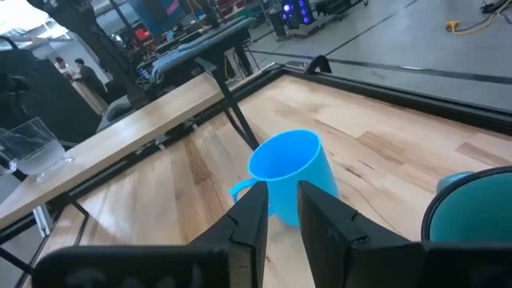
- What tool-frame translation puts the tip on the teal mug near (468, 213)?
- Right by 12.5 centimetres, then down by 4.3 centimetres, then forward by 4.3 centimetres
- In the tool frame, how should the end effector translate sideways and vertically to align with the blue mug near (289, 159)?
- Right by 3.0 centimetres, then down by 7.6 centimetres
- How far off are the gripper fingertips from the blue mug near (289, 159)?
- 21.9 centimetres
